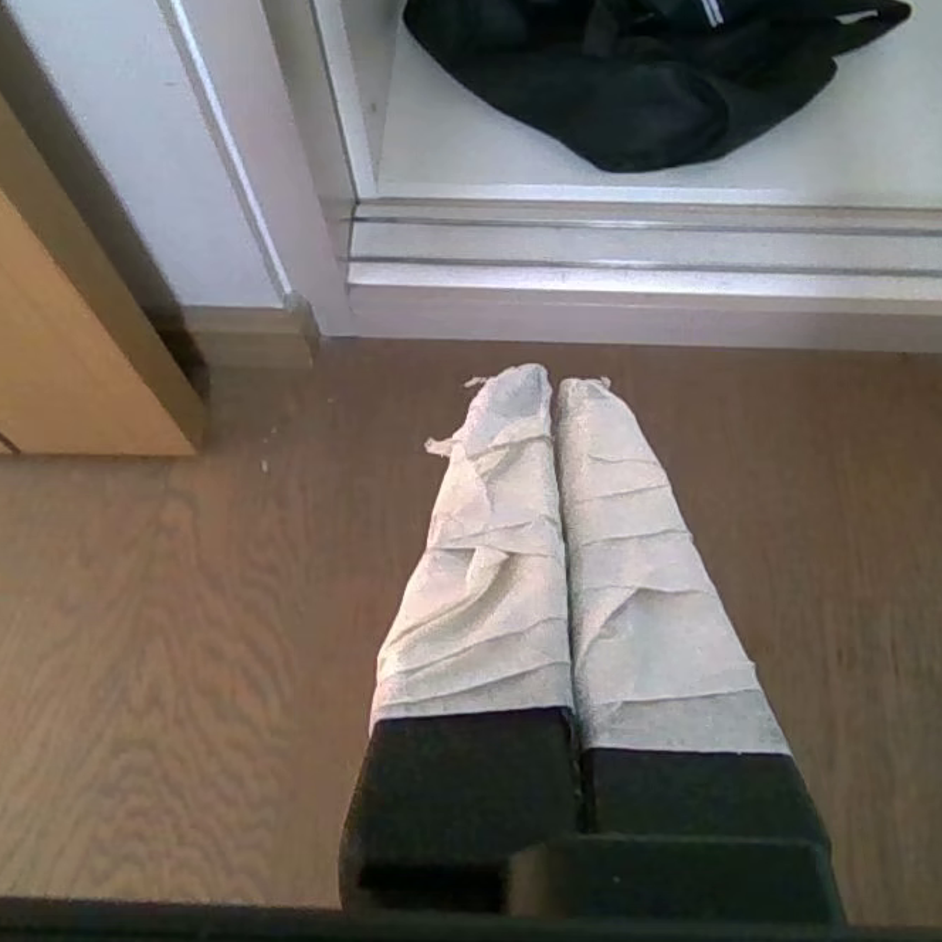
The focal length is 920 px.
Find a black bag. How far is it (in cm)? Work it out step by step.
Pixel: (644, 31)
Edge pixels: (423, 46), (860, 46)
Apparent size = 860 − 423 = 437 px
Actual size ≈ 39.0 cm
Depth = focal length × actual size / apparent size = 920 × 39.0 / 437 = 82.1 cm
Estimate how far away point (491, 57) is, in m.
0.781
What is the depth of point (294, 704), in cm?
71.0
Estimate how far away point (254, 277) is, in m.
0.727
